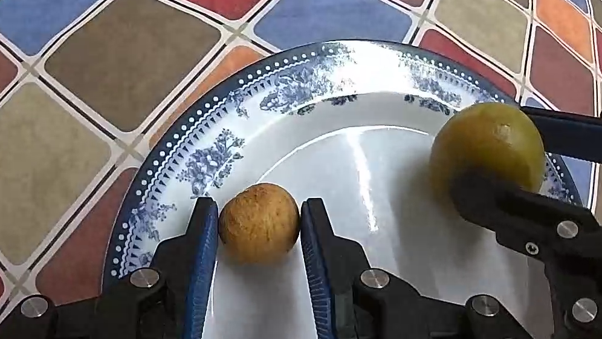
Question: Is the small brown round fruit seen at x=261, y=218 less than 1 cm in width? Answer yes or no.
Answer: no

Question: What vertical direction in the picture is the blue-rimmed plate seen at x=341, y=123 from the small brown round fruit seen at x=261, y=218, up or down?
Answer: up

